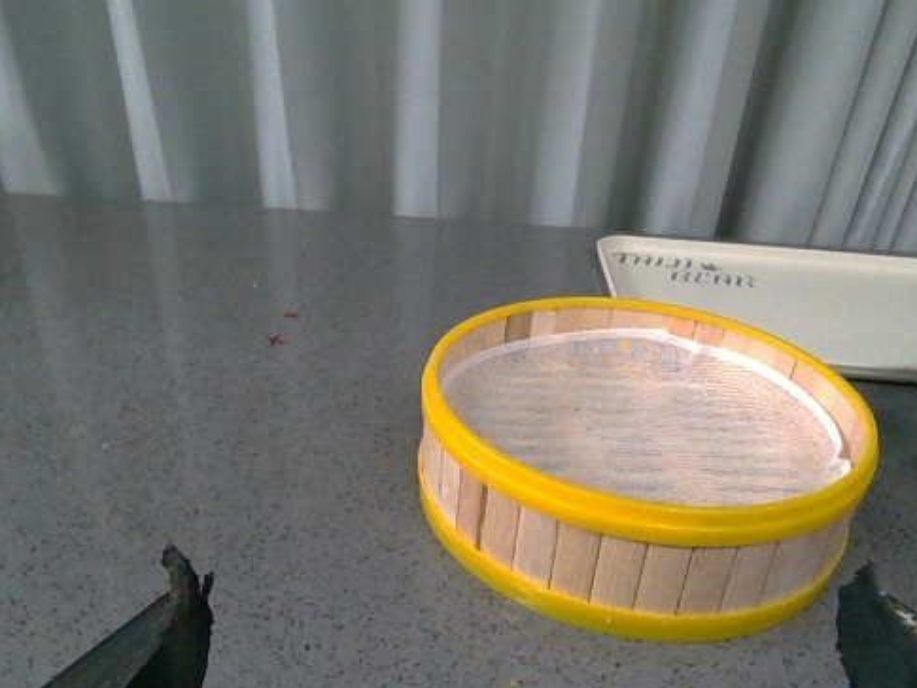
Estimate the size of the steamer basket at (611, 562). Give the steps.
Actual size ≈ 18.7 cm
Edges: (425, 415), (848, 521)
Size in pixels = √((848 - 425)² + (521 - 415)²) = 436 px
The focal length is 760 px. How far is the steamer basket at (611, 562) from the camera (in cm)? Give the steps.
Depth = focal length × actual size / size in pixels = 760 × 18.7 / 436 = 32.6 cm
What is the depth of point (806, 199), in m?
0.766
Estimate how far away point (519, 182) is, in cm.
81.6
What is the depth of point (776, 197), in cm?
77.6
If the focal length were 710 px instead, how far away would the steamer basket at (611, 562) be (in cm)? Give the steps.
Depth = focal length × actual size / size in pixels = 710 × 18.7 / 436 = 30.5 cm
